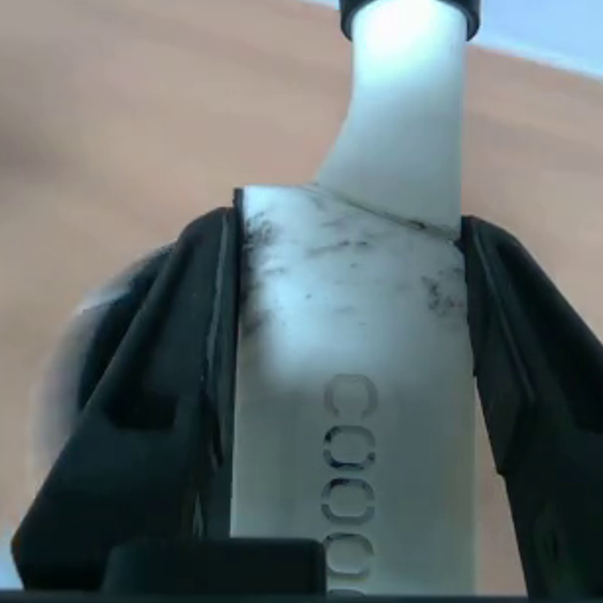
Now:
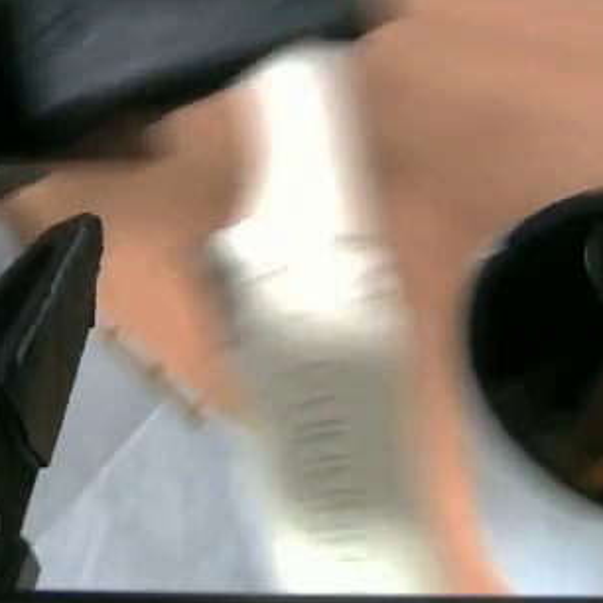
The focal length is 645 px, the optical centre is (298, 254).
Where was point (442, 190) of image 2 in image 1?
[168, 208]
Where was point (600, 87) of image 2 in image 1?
[325, 107]
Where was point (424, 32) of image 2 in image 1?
[166, 41]
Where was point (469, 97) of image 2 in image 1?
[204, 111]
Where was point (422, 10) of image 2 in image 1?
[166, 18]
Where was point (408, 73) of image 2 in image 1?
[146, 84]
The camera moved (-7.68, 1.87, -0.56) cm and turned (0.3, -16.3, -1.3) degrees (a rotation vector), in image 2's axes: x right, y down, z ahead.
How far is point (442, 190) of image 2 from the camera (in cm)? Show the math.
In image 1: (168, 208)
Lens distortion: small
With the camera's turn undone = (168, 208) rotated by (-0.3, 16.3, 1.3) degrees = (354, 211)
Disparity in x = 354 − 442 = -88 px
Pixels from centre = 354 − 298 = 56 px
Depth = (focal length × move right − pixels from centre × move ahead) / disparity = (645 × (-7.68) − 56 × (-0.56)) / (-88) = (-4953.6 − (-31.36)) / (-88) = -4922.24 / (-88) = 55.9 cm
